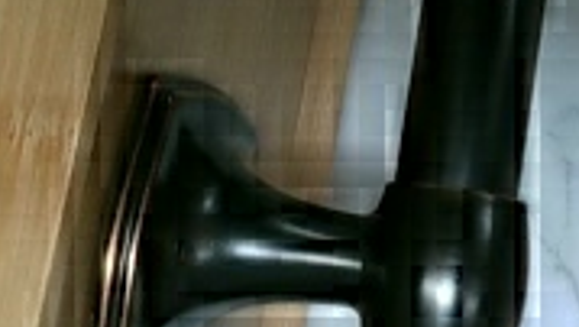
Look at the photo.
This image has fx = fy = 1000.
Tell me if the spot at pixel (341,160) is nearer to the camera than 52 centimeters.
Yes
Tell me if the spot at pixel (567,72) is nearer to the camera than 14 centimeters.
No
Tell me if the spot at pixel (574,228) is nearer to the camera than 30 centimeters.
Yes
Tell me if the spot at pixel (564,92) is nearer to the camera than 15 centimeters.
No
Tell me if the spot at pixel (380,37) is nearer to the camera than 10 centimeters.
No
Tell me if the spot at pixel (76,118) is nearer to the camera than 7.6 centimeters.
No
